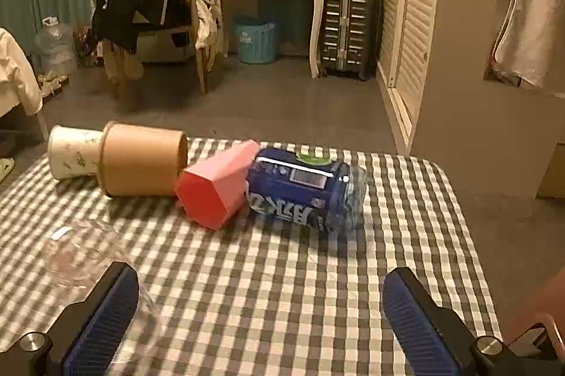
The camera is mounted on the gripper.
Pulling the pink stool at pixel [560, 308] to centre it in the picture: is the trailing edge its left or right side?
Answer:
Right
If a robot that mixes up left and right were told to grab the one on the left in this view, which of the pink stool at pixel [560, 308] or the blue can at pixel [306, 190] would it grab?
Answer:
The pink stool
